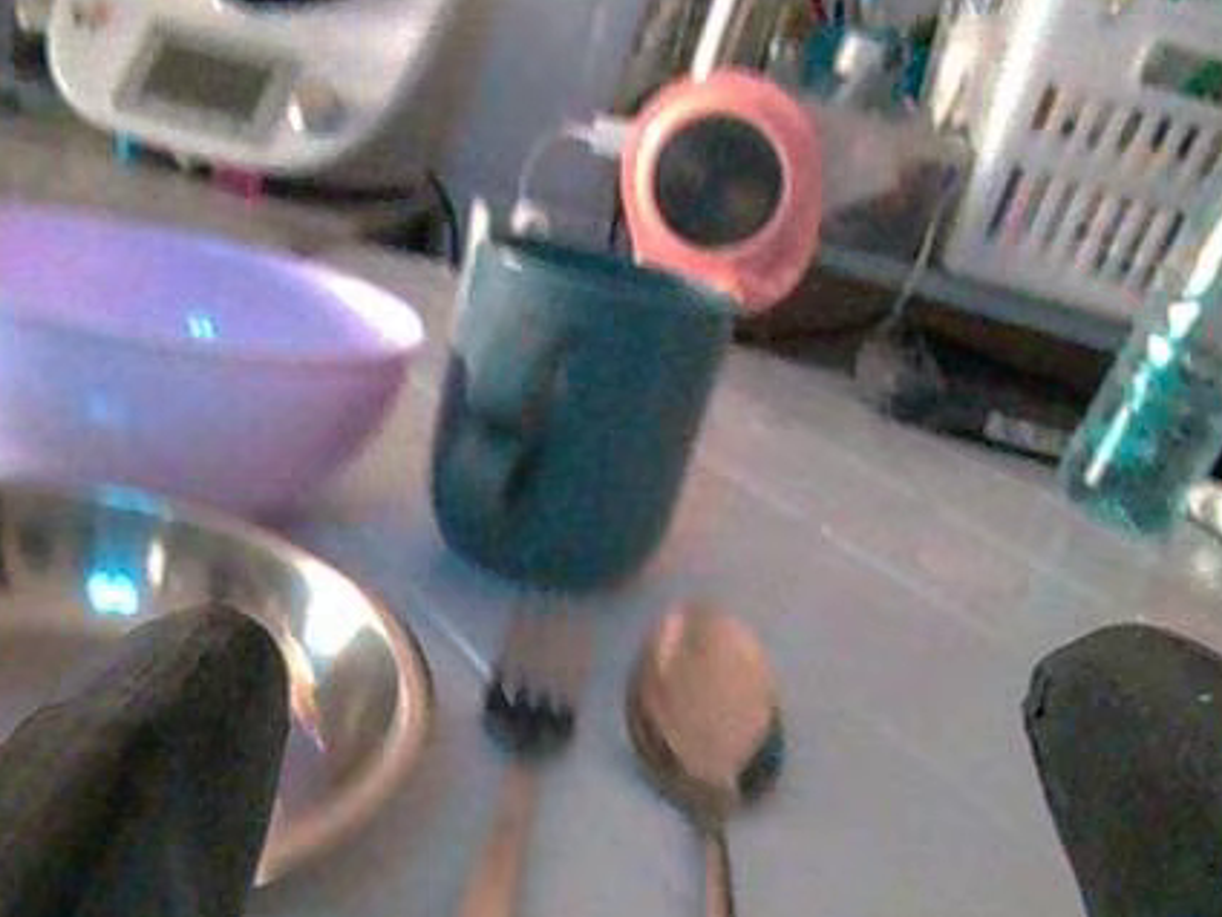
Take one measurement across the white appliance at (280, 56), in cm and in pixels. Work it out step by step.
Actual size ≈ 27.5 cm
Edges: (50, 56), (436, 56)
Size in pixels = 436 − 50 = 386 px
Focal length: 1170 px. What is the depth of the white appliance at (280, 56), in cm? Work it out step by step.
Distance from the camera = focal length × actual size ÷ size in pixels = 1170 × 27.5 ÷ 386 = 83.4 cm
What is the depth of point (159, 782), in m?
0.07
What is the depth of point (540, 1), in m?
0.94
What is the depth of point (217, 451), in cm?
26.9
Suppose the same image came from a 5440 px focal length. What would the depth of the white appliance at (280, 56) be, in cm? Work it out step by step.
Distance from the camera = focal length × actual size ÷ size in pixels = 5440 × 27.5 ÷ 386 = 387.6 cm
